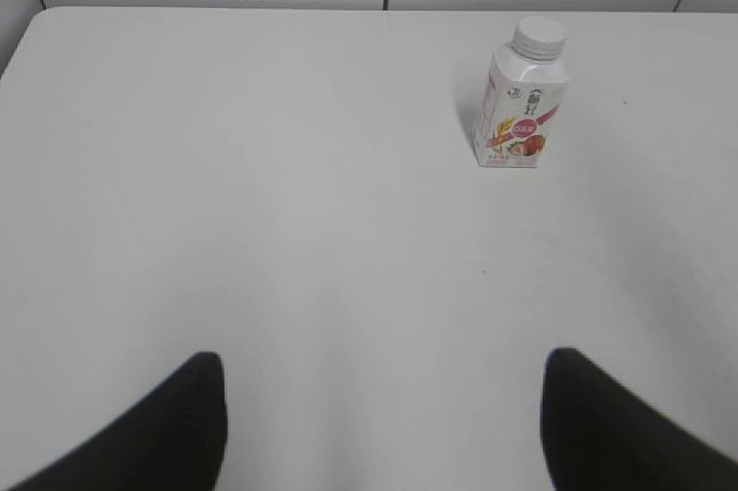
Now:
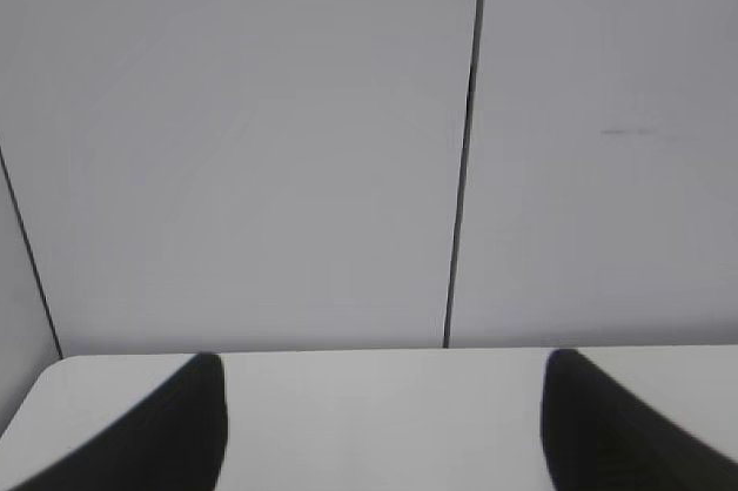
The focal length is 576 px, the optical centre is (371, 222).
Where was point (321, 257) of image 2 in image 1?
out of view
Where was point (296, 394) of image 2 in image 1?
[259, 31]
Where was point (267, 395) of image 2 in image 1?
[234, 31]
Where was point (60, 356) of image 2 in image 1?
[43, 5]
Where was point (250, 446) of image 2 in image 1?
[224, 61]
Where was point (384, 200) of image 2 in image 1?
out of view
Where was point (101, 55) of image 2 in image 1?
out of view
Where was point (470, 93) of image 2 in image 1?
out of view
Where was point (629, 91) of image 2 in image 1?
out of view
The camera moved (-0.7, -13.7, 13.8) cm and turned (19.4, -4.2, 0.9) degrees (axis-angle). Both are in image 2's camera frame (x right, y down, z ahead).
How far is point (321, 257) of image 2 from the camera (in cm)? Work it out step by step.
In image 1: out of view, so can't triangulate
Estimated depth ~ 54.3 cm
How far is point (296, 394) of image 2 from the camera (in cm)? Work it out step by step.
In image 1: (259, 31)
Lens distortion: small
Corrected for the turn = (259, 31) rotated by (-19.4, 4.2, -0.9) degrees = (306, 235)
Parallax in y = 235 - 394 = -159 px
Pixels from centre = 235 - 222 = 13 px
Depth = (focal length * move down - pixels from centre * move ahead) / parallax = (576 * (-13.7) - 13 * 13.8) / (-159) = (-7891.2 - 179.4) / (-159) = -8070.6 / (-159) = 50.8 cm
